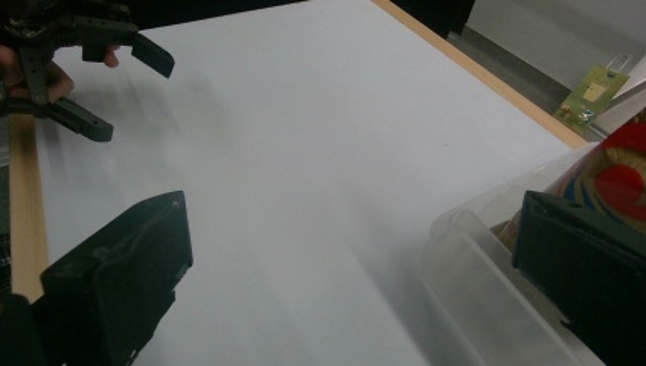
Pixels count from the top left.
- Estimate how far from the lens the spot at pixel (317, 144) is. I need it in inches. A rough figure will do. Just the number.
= 14
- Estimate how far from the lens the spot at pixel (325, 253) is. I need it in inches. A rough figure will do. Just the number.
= 11
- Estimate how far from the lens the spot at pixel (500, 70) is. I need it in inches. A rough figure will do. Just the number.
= 63
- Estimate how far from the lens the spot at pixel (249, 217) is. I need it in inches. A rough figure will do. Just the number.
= 11
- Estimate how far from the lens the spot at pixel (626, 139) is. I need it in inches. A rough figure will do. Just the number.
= 5
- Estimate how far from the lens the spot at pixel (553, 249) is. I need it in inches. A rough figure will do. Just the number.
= 3
